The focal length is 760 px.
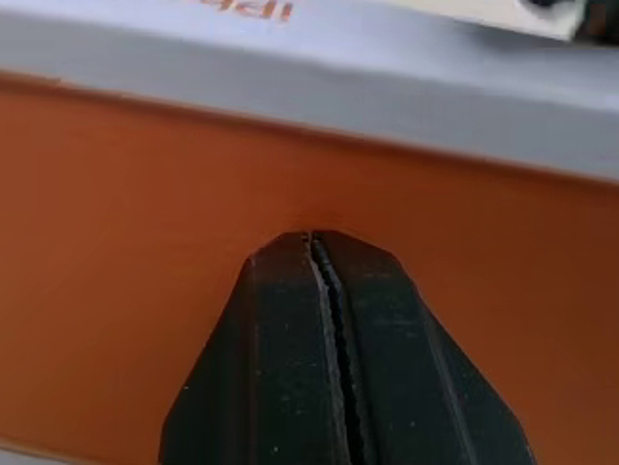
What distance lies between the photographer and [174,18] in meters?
0.097

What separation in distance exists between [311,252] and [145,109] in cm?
2.9

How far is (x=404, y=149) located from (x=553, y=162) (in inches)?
0.73

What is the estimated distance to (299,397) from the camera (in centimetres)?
6.3

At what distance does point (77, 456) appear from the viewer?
0.131 meters

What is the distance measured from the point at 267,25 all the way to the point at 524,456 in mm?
62

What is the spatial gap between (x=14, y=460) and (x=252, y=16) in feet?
0.296

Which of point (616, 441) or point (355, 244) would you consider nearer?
point (355, 244)

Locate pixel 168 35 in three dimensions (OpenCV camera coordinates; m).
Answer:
(-0.018, -0.025, 0.093)

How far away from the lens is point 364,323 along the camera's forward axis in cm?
7.1

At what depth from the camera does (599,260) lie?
0.102m

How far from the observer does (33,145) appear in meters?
0.101

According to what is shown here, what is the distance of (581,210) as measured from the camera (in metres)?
0.099

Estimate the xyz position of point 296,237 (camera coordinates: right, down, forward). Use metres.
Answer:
(-0.002, 0.000, 0.095)

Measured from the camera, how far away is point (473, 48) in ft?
0.336

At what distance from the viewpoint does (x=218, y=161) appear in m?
0.100

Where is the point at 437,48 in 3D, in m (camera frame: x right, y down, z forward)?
(0.017, -0.025, 0.101)

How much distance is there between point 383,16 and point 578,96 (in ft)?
0.100

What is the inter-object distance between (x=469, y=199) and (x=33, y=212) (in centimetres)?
6.1
